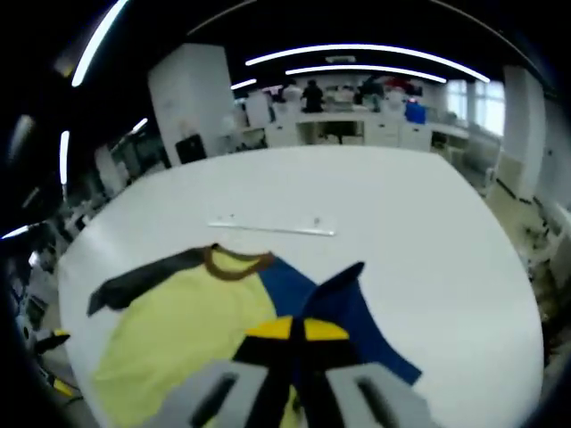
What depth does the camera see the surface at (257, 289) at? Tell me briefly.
In this image, the depth of the surface at (257, 289) is roughly 256 millimetres.
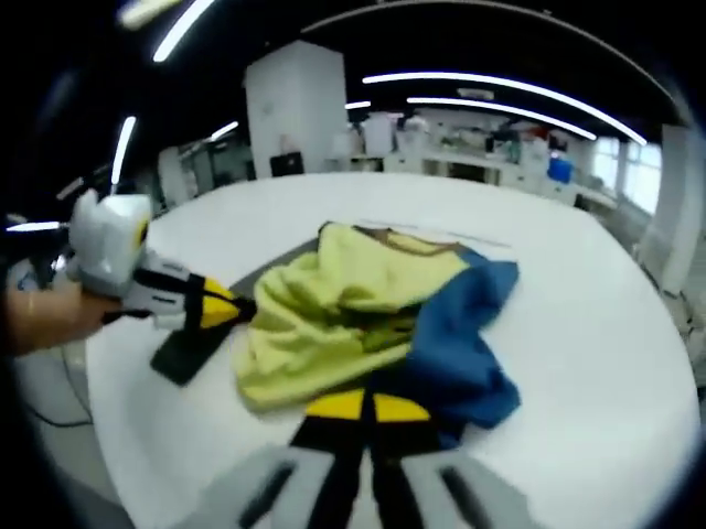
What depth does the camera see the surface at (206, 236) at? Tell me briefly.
In this image, the depth of the surface at (206, 236) is roughly 502 millimetres.
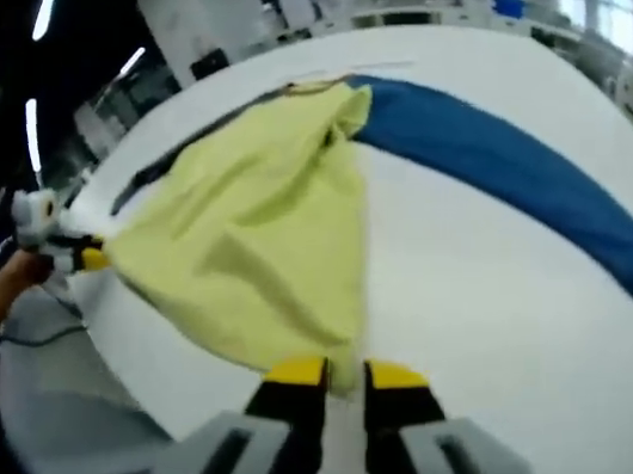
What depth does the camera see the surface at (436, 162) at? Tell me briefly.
In this image, the depth of the surface at (436, 162) is roughly 180 millimetres.
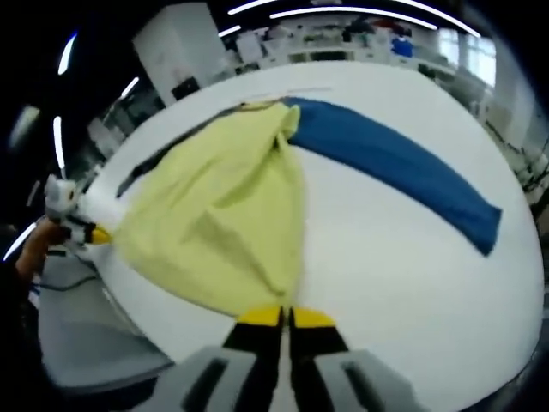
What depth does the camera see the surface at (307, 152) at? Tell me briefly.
In this image, the depth of the surface at (307, 152) is roughly 219 millimetres.
